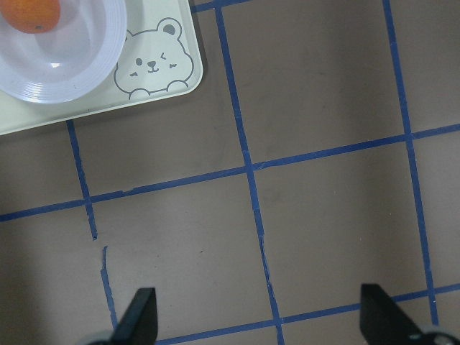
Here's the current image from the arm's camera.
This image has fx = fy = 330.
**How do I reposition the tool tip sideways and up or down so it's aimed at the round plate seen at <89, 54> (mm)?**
Left by 215 mm, up by 190 mm.

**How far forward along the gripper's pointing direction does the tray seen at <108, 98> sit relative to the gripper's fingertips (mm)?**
About 336 mm.

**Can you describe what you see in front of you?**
I see a brownish-grey surface marked with a grid of blue lines, with a white dish holding a round orange object on a pale tray or board at the top left, and my dark gripper fingers at the bottom.

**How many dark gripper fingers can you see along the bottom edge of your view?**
I can see two dark gripper fingers.

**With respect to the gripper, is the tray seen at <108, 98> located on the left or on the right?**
Left.

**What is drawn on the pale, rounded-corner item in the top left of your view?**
It has a simple line drawing of a bear on it.

